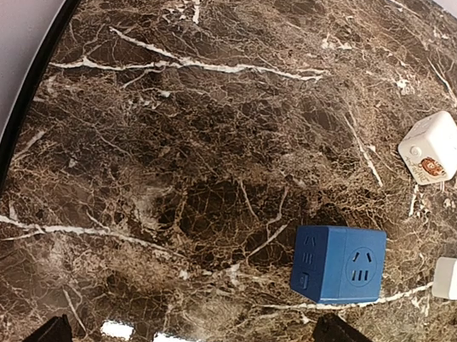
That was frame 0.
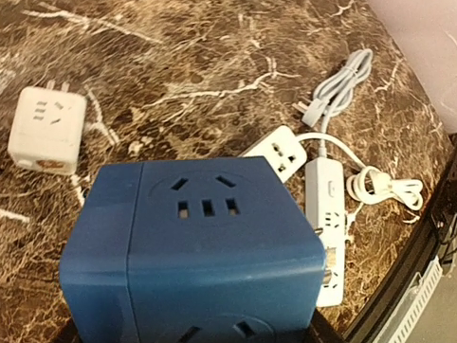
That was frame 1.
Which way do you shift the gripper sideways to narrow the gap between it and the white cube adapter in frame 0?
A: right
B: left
A

